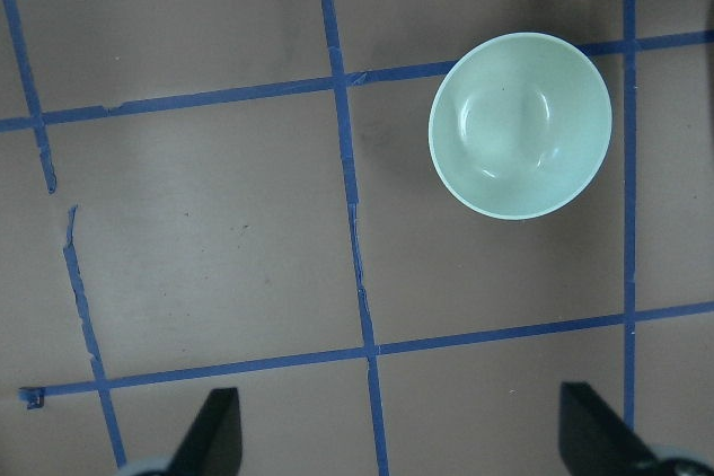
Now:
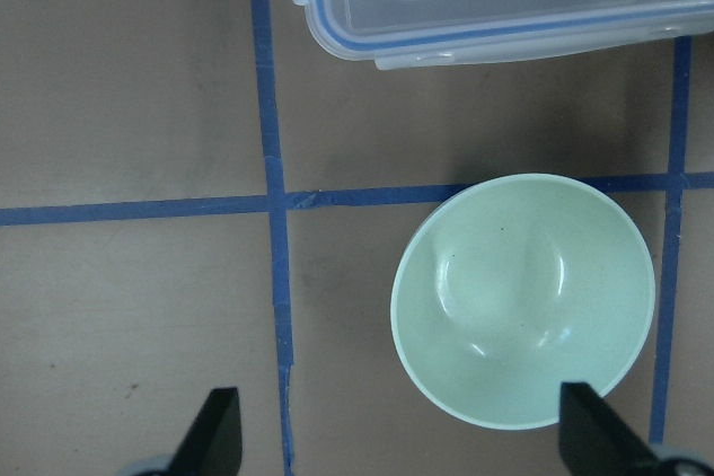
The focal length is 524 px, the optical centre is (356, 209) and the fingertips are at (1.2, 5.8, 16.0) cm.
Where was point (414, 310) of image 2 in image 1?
[445, 145]
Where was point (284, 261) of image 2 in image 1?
[347, 125]
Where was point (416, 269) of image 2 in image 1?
[443, 118]
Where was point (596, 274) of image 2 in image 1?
[571, 114]
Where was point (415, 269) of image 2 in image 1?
[443, 117]
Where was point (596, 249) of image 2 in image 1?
[570, 94]
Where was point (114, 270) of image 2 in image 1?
[227, 140]
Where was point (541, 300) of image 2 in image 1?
[535, 139]
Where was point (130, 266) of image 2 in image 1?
[238, 136]
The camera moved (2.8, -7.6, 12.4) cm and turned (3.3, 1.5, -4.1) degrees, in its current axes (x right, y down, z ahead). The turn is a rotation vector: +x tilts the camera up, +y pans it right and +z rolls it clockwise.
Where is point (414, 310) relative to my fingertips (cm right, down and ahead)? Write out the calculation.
In image 1: (445, 145)
Lens distortion: small
Without the rotation = (445, 145) rotated by (-3.3, -1.5, 4.1) degrees = (434, 182)
Shift in y = 182 - 310 = -128 px
Pixels from centre = 182 - 209 = -27 px
Depth = (focal length · move down - pixels from centre · move ahead) / shift = (524 · (-7.6) - (-27) · 12.4) / (-128) = (-3982.4 - (-334.8)) / (-128) = -3647.6 / (-128) = 28.5 cm
Right of the camera = (x - centre x) · depth / focal length = (414 - 356) · 28.5 / 524 = 3.2 cm
Down from the camera = (y - centre y) · depth / focal length = (310 - 209) · 28.5 / 524 = 5.5 cm
Offset = (right, down, depth) - fingertips = (3.2, 5.5, 28.5) - (1.2, 5.8, 16.0) = (2.0, -0.3, 12.5) cm
Between the fingers? no
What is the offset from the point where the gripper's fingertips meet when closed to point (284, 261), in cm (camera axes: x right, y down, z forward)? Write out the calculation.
In image 1: (347, 125)
Lens distortion: small
Without the rotation = (347, 125) rotated by (-3.3, -1.5, 4.1) degrees = (338, 155)
Shift in y = 155 - 261 = -106 px
Pixels from centre = 155 - 209 = -54 px
Depth = (focal length · move down - pixels from centre · move ahead) / shift = (524 · (-7.6) - (-54) · 12.4) / (-106) = (-3982.4 - (-669.6)) / (-106) = -3312.8 / (-106) = 31.3 cm
Right of the camera = (x - centre x) · depth / focal length = (284 - 356) · 31.3 / 524 = -4.3 cm
Down from the camera = (y - centre y) · depth / focal length = (261 - 209) · 31.3 / 524 = 3.1 cm
Offset = (right, down, depth) - fingertips = (-4.3, 3.1, 31.3) - (1.2, 5.8, 16.0) = (-5.5, -2.7, 15.3) cm
Between the fingers? no
